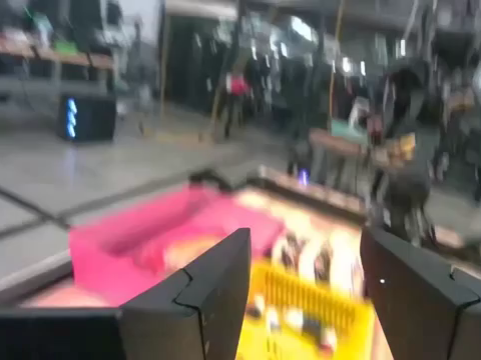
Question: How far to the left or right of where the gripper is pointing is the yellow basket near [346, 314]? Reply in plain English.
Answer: For the fingers to line up with the yellow basket, the hand should shift 0.067 metres right.

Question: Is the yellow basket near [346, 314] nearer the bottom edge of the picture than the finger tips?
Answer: Yes.

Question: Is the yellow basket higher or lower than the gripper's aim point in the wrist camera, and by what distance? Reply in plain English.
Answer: Measured in the wrist cam image, the yellow basket's vertical distance from the end effector's aim line is 0.225 metres down.

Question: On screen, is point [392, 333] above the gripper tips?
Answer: No.

